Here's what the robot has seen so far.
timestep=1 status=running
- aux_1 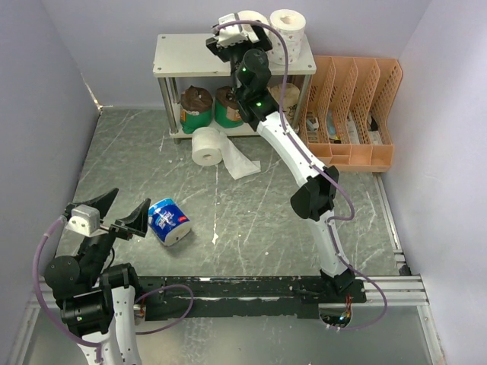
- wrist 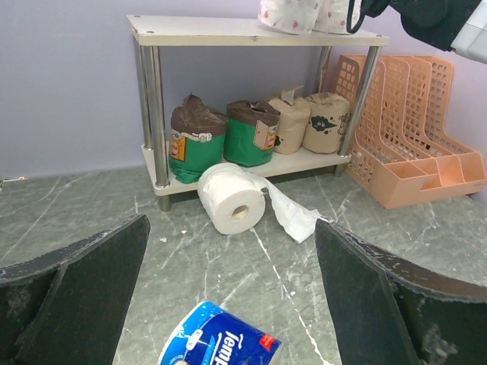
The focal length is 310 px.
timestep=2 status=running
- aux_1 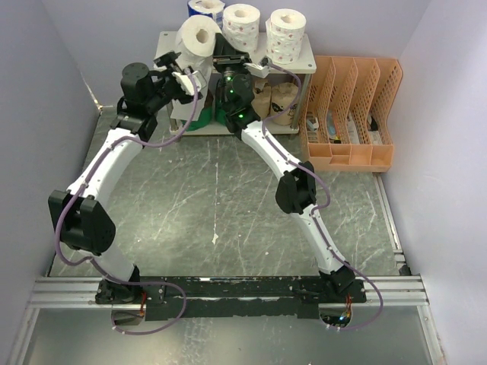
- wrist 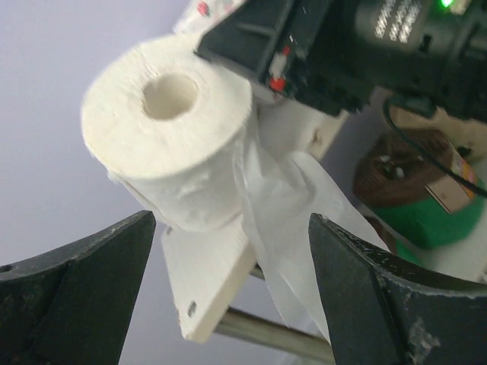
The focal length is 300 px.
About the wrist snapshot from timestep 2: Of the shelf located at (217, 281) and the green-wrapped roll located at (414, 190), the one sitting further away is the green-wrapped roll.
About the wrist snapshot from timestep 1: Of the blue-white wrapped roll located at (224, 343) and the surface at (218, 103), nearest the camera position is the blue-white wrapped roll located at (224, 343).
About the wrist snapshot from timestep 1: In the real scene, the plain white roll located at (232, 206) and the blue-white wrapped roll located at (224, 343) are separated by 27.1 centimeters, point to point.
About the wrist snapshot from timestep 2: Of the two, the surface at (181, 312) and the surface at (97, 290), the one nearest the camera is the surface at (97, 290).
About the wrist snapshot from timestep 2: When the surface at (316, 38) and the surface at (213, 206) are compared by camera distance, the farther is the surface at (213, 206).
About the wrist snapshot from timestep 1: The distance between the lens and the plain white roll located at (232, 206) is 57.0 centimeters.
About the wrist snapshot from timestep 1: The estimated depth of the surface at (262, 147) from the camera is 67.7 centimeters.
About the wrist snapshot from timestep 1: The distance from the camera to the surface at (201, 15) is 66.2 centimeters.
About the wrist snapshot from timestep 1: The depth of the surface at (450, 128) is 89.2 centimeters.
